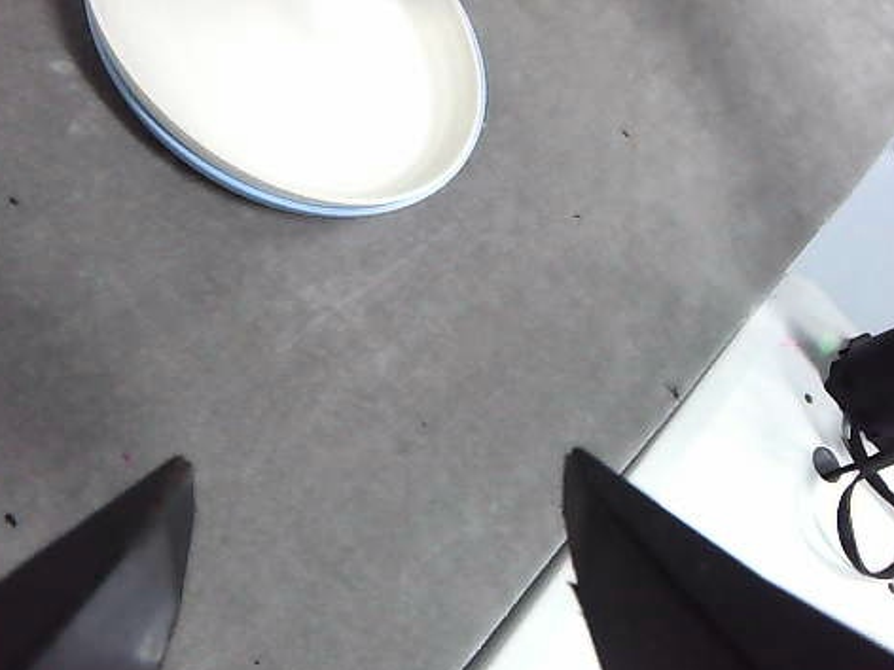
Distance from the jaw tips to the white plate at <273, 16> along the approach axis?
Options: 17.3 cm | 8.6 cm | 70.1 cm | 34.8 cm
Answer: 34.8 cm
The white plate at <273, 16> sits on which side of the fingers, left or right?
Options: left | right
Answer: left
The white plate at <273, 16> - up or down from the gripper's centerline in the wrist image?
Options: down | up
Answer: up
